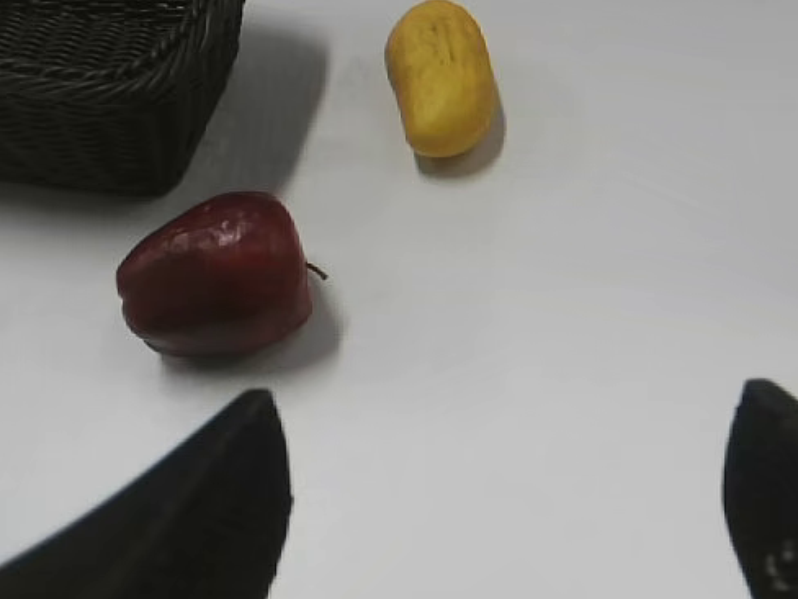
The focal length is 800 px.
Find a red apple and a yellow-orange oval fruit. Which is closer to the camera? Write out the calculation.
Red apple: at (215, 272), depth ≈ 33.1 cm
Yellow-orange oval fruit: at (439, 77), depth ≈ 44.1 cm
Comparison: 33.1 < 44.1
Answer: red apple
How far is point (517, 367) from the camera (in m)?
0.385
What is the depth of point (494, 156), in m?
0.472
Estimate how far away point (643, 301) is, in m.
0.414
